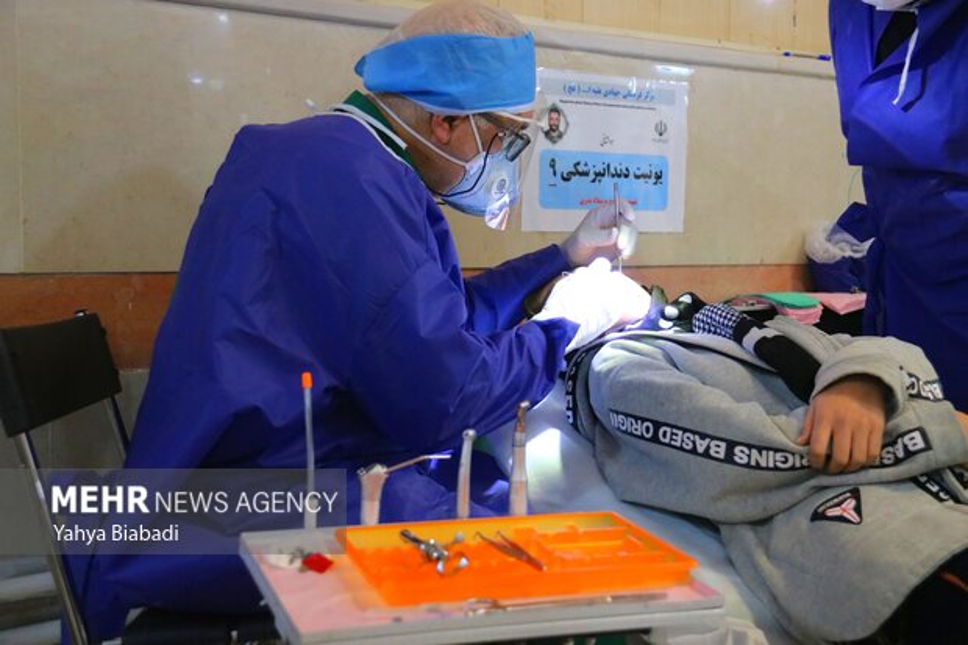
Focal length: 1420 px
Looking through the camera, the orange instrument tray at pixel (505, 575) is about 1.2 m away.
The white latex glove at pixel (595, 302) has a width of 0.1 m.
Measured end to end, the blue surgical cap at pixel (455, 72) is approximately 0.2 m.
The longest measurement of the orange instrument tray at pixel (505, 575) is around 0.3 m.
The Euclidean distance from the blue surgical cap at pixel (455, 72) to the white latex glove at pixel (595, 302) measures 0.4 m.
